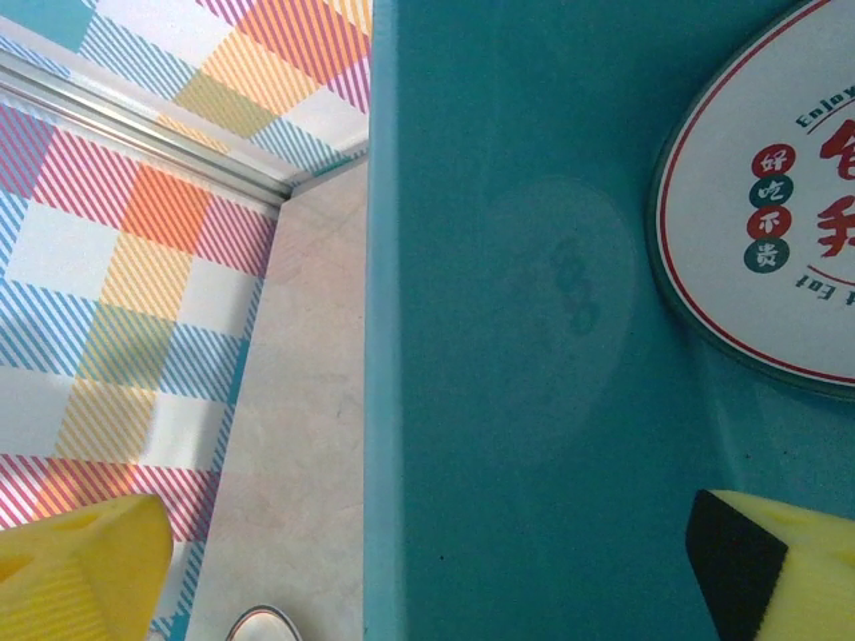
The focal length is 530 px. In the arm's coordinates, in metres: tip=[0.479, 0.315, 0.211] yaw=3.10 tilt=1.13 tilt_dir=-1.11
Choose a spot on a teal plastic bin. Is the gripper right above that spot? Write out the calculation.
Teal plastic bin: at (551, 421)
Spot straight below the gripper: (737, 546)
Gap right in the picture ≈ -0.015 m
Gap up in the picture ≈ 0.033 m
Picture right, in the arm's axes = (cos(yaw), sin(yaw)) = (cos(3.10), sin(3.10)) = (-0.999, 0.042)
Picture up, in the arm's axes = (-sin(yaw), cos(yaw)) = (-0.042, -0.999)
Move = gap right × picture right + gap up × picture up = -0.015 × (-0.999, 0.042) + 0.033 × (-0.042, -0.999) = (0.014, -0.034) m
Target = tip + move = (0.479, 0.315) + (0.014, -0.034) = (0.493, 0.281) m
Length of the move = √(0.014² + (-0.034)²) = 0.037 m
Lined up (within 0.02 m)? 0.037 ≥ 0.02, so no
